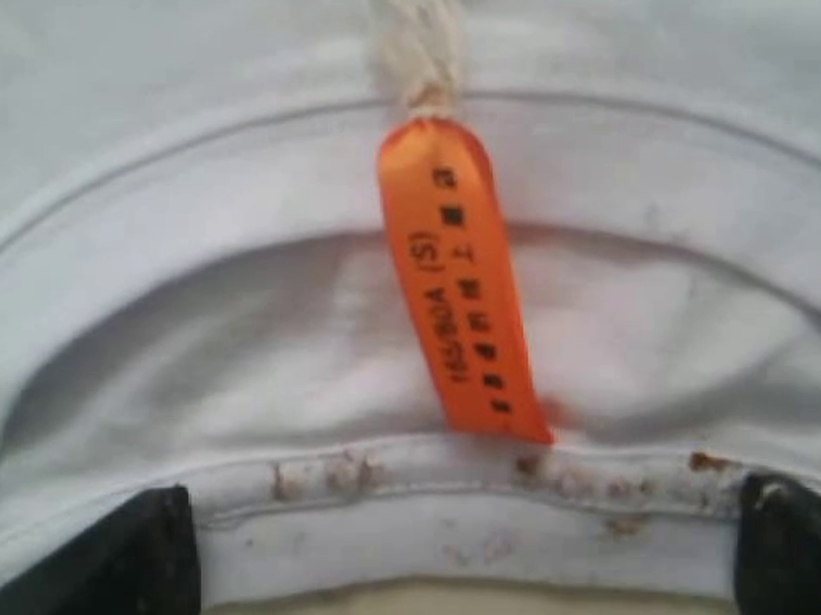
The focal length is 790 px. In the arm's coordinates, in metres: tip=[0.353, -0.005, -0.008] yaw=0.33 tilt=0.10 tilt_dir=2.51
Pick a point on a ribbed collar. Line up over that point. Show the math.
Ribbed collar: at (475, 533)
Going straight down, the gripper lands at: (467, 523)
Offset right in the image ~ 0.001 m
Offset up in the image ~ -0.003 m
Image right, in the arm's axes = (cos(yaw), sin(yaw)) = (cos(0.33), sin(0.33)) = (0.946, 0.324)
Image up, in the arm's axes = (-sin(yaw), cos(yaw)) = (-0.324, 0.946)
Move = offset right * image right + offset up * image up = 0.001 * (0.946, 0.324) + (-0.003) * (-0.324, 0.946) = (0.002, -0.003) m
Goal = tip + move = (0.353, -0.005) + (0.002, -0.003) = (0.355, -0.008) m
Length of the move = sqrt(0.002**2 + (-0.003)**2) = 0.004 m
Lined up to begin with (within 0.02 m)? 0.004 < 0.02, so yes
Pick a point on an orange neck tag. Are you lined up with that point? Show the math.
Orange neck tag: at (459, 285)
Going straight down, the gripper lands at: (467, 523)
Offset right in the image ~ -0.001 m
Offset up in the image ~ 0.040 m
Image right, in the arm's axes = (cos(yaw), sin(yaw)) = (cos(0.33), sin(0.33)) = (0.946, 0.324)
Image up, in the arm's axes = (-sin(yaw), cos(yaw)) = (-0.324, 0.946)
Move = offset right * image right + offset up * image up = -0.001 * (0.946, 0.324) + 0.040 * (-0.324, 0.946) = (-0.014, 0.038) m
Goal = tip + move = (0.353, -0.005) + (-0.014, 0.038) = (0.339, 0.033) m
Length of the move = sqrt((-0.014)**2 + 0.038**2) = 0.040 m
Lined up (within 0.02 m)? 0.040 >= 0.02, so no
